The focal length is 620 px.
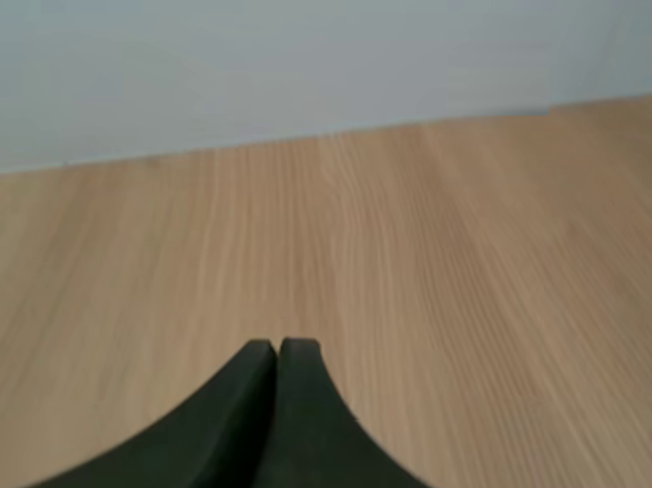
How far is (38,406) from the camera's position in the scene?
0.295 metres

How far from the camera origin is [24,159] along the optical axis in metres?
0.484

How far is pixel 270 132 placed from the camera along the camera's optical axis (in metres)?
0.484

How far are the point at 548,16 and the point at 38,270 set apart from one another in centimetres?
39.3

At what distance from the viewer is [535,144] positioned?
1.452ft

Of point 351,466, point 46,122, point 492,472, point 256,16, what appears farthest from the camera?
point 46,122

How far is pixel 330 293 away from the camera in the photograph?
338 mm

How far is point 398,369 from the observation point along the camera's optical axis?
290 millimetres

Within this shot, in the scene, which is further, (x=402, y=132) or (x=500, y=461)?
(x=402, y=132)

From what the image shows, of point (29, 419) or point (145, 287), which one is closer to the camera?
point (29, 419)

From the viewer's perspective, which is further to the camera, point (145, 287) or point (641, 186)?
point (641, 186)

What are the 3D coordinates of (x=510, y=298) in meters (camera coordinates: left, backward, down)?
(-0.096, -0.320, 0.028)

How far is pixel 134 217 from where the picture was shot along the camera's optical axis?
1.374 ft

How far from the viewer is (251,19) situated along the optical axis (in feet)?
1.407

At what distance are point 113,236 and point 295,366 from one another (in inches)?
12.65

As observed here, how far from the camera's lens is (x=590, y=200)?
38.1 cm

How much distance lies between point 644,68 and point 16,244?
48.4 cm

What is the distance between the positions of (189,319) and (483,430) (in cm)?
16.1

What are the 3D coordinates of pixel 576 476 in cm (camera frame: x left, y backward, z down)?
(-9.7, -23.9, 8.9)

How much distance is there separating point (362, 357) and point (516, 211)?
0.150 meters

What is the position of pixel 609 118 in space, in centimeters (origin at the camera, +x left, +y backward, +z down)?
(-22.2, -46.4, -9.8)

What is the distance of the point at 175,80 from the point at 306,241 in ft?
0.570

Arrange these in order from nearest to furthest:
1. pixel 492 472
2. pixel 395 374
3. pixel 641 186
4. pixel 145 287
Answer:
pixel 492 472 < pixel 395 374 < pixel 145 287 < pixel 641 186
